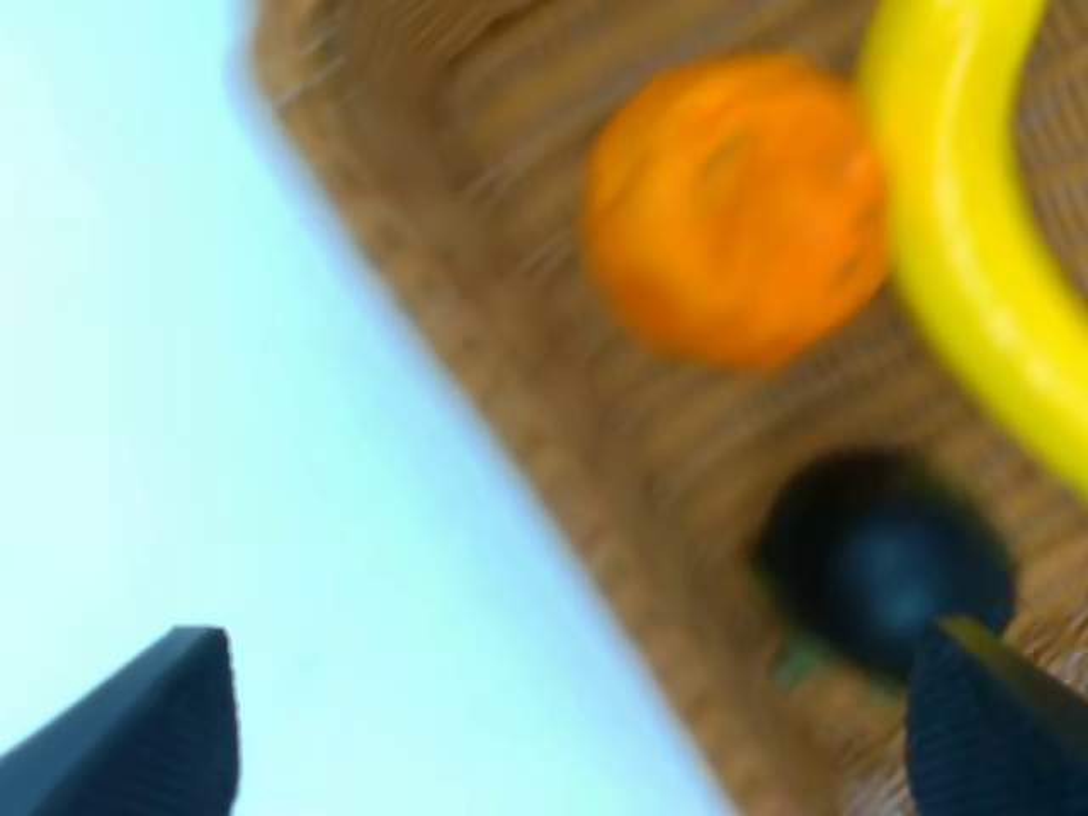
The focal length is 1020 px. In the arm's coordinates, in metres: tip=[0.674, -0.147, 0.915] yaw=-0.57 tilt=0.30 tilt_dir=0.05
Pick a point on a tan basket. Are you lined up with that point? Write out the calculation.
Tan basket: at (444, 118)
Going straight down, the gripper lands at: (403, 389)
Error right in the image ≈ 0.012 m
Error up in the image ≈ 0.073 m
Image right, in the arm's axes = (cos(yaw), sin(yaw)) = (cos(-0.57), sin(-0.57)) = (0.842, -0.540)
Image up, in the arm's axes = (-sin(yaw), cos(yaw)) = (0.540, 0.842)
Move = error right × image right + error up × image up = 0.012 × (0.842, -0.540) + 0.073 × (0.540, 0.842) = (0.050, 0.055) m
Goal = tip + move = (0.674, -0.147) + (0.050, 0.055) = (0.724, -0.092) m
Distance to move = √(0.050² + 0.055²) = 0.074 m
Lined up (within 0.02 m)? 0.074 ≥ 0.02, so no
